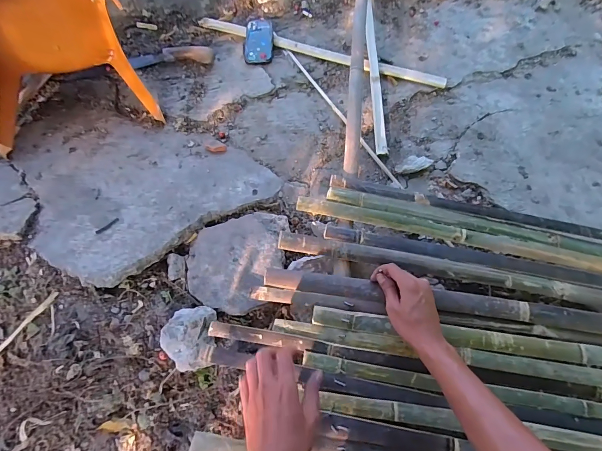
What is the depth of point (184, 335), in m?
0.553
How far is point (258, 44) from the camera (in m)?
0.985
